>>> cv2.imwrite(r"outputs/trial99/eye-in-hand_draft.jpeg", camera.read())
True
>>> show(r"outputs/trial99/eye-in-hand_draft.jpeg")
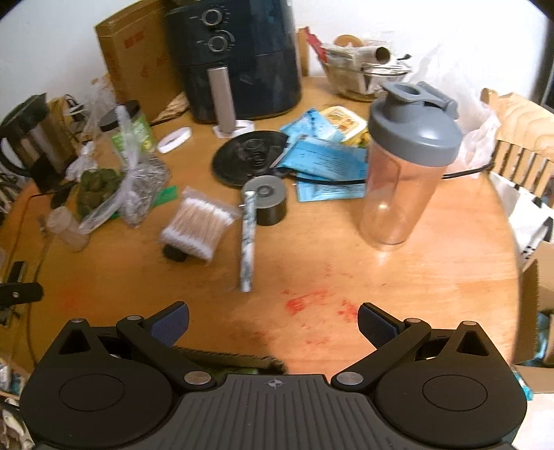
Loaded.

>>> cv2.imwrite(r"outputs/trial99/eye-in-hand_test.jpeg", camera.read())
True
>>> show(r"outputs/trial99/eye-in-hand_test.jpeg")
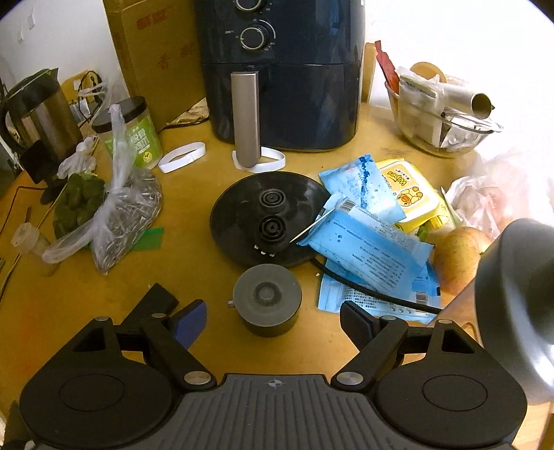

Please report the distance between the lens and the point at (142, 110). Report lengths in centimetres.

28.0 centimetres.

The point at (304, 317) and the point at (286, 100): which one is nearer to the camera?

The point at (304, 317).

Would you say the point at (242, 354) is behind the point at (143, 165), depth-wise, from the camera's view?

No.

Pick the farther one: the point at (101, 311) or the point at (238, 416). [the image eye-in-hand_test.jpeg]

The point at (101, 311).

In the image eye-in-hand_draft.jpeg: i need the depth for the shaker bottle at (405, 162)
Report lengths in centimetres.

18.6 centimetres.

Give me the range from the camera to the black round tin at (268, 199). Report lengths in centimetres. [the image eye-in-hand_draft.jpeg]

30.6 centimetres.

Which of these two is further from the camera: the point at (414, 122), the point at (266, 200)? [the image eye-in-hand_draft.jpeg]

The point at (266, 200).

